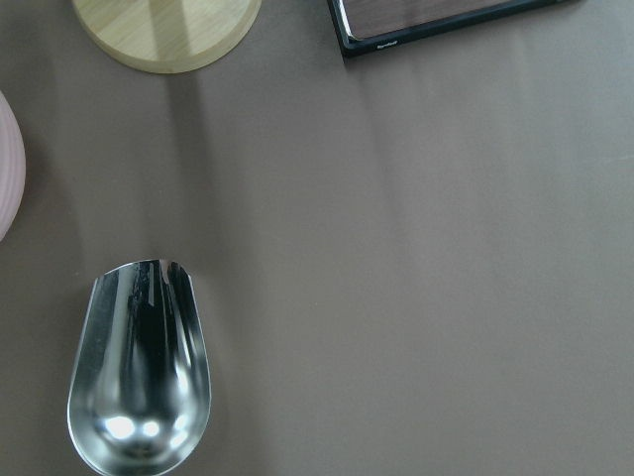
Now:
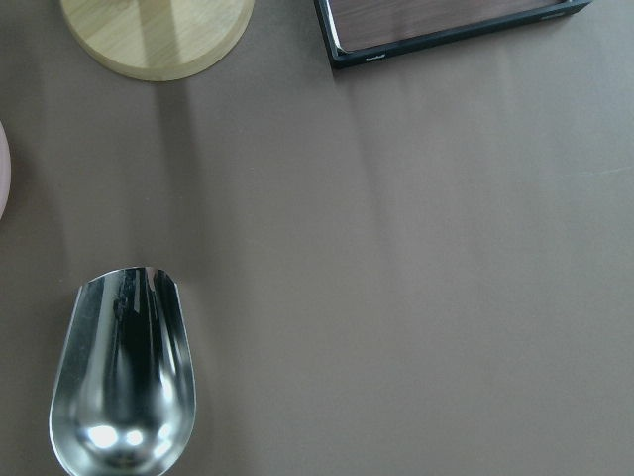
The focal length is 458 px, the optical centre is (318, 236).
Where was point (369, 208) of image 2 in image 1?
[382, 198]
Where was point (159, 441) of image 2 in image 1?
[176, 432]
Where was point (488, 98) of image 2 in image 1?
[504, 84]
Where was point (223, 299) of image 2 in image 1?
[237, 291]
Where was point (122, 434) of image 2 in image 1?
[139, 425]
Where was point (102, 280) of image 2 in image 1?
[117, 272]
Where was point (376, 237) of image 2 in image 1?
[390, 227]
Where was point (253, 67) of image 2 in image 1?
[263, 58]
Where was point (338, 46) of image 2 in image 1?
[349, 33]
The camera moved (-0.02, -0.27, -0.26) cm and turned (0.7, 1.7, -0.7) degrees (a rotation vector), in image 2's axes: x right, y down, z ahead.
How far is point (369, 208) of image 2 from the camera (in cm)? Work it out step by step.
In image 1: (382, 198)
Lens distortion: small
Corrected for the turn = (382, 198) rotated by (-0.7, -1.7, 0.7) degrees = (369, 204)
Parallax in y = 204 - 208 = -4 px, too small to triangulate
Depth by eye ~ 35.9 cm
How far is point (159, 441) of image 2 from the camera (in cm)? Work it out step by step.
In image 1: (176, 432)
Lens distortion: small
Corrected for the turn = (176, 432) rotated by (-0.7, -1.7, 0.7) degrees = (158, 439)
Parallax in y = 439 - 441 = -2 px, too small to triangulate
Depth by eye ~ 31.6 cm
